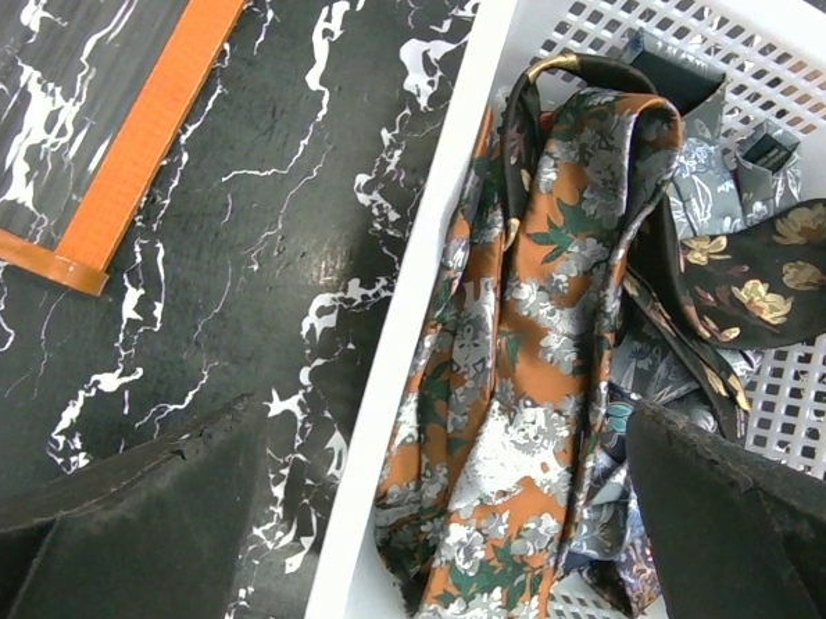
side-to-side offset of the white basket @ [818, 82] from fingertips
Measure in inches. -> Roughly 7.5 in right for the white basket @ [818, 82].
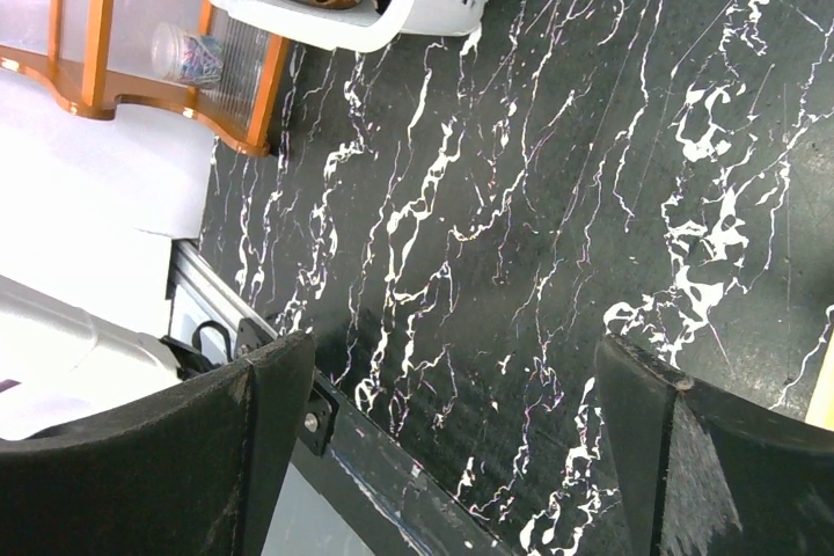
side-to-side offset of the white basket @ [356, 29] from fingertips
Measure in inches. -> Roughly 2.4 in left for the white basket @ [356, 29].
